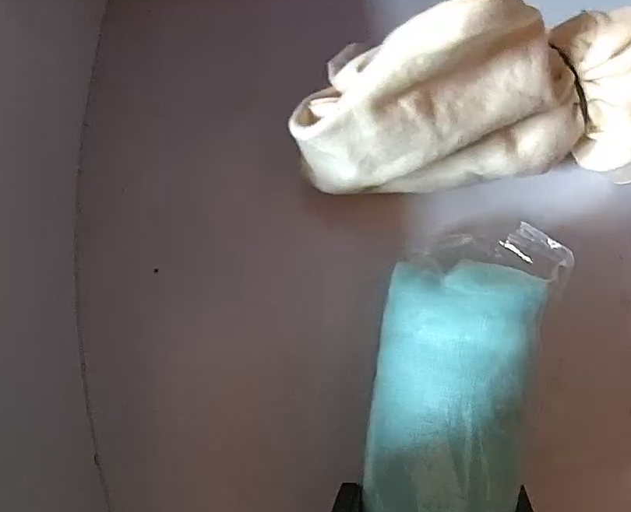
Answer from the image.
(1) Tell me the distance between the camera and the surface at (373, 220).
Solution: 149 mm.
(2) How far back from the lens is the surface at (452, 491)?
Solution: 86 mm.
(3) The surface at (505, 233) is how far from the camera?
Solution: 144 mm.
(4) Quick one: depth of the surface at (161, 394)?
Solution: 140 mm.
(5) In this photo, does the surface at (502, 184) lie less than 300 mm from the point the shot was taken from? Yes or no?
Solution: Yes.
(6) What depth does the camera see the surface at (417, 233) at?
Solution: 146 mm.
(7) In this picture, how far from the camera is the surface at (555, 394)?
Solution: 129 mm.
